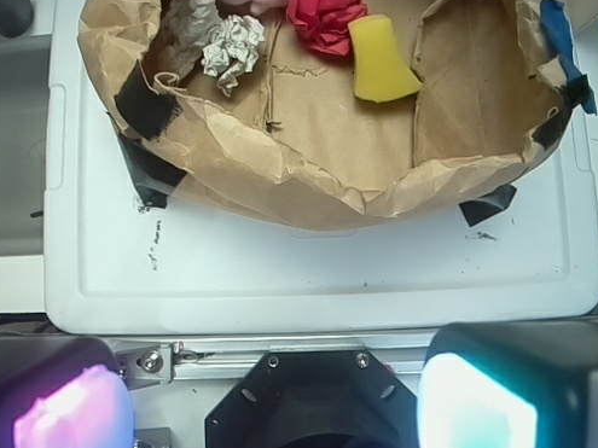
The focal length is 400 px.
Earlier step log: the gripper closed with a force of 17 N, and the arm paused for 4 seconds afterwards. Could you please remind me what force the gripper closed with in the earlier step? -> The gripper closed with a force of 17 N.
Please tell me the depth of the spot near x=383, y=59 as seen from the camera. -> 0.263 metres
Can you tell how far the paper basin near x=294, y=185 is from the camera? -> 0.172 metres
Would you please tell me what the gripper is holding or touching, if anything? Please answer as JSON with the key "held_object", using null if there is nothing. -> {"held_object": null}
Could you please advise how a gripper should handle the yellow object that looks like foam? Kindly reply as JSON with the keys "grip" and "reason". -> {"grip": "close gently on its sides and lift it straight up", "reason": "it looks soft, so a light squeeze should hold it without crushing it"}
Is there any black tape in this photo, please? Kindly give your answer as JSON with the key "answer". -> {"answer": "yes"}
